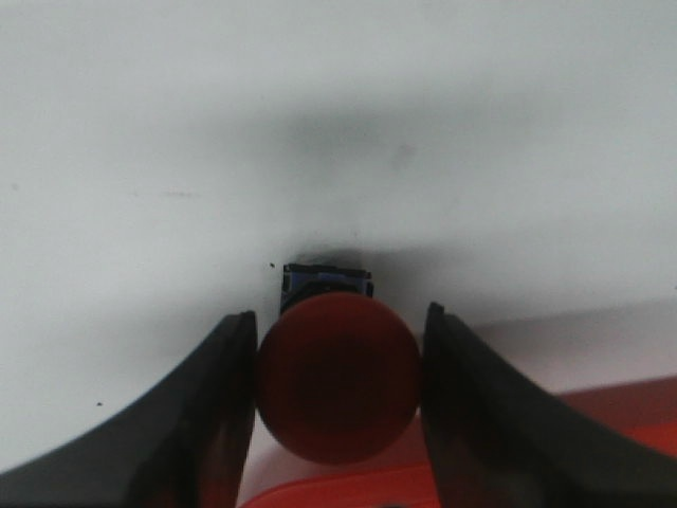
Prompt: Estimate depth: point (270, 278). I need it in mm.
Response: 192

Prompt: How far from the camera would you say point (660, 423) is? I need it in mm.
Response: 170

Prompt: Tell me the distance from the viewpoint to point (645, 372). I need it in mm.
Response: 200

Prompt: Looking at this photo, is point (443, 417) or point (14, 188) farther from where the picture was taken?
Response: point (14, 188)

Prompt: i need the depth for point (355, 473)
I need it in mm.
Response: 167

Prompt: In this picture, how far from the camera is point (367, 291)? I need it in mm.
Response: 189

